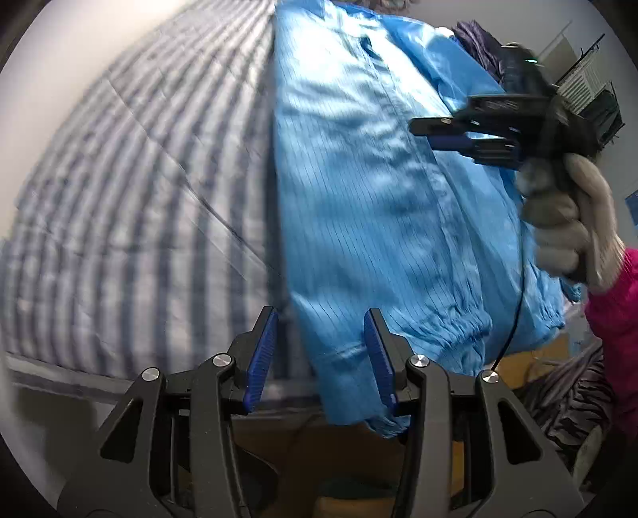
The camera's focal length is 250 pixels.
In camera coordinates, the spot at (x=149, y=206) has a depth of 12 cm.
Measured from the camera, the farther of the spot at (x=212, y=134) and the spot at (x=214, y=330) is the spot at (x=212, y=134).
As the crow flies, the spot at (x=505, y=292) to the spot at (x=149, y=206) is 31 cm.
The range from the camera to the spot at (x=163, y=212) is 13 cm.
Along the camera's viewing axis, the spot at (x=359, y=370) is 12 cm out.
